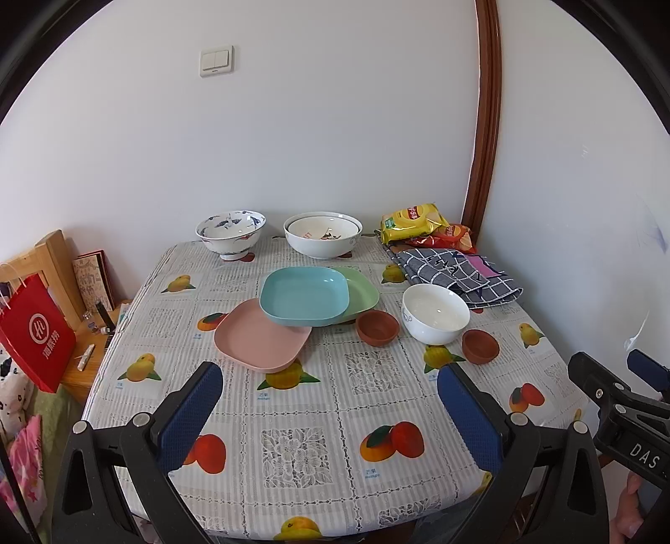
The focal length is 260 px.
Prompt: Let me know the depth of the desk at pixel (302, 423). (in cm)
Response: It's 29.3 cm away.

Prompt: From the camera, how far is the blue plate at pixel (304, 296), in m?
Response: About 0.441 m from the camera.

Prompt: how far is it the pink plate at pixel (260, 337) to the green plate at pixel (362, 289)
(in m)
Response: Roughly 0.221 m in a straight line.

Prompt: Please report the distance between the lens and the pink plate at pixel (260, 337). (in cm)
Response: It's 40.1 cm away.

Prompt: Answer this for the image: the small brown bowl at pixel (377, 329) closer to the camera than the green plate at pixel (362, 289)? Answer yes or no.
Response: yes

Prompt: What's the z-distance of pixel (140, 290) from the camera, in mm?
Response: Estimated at 488 mm.

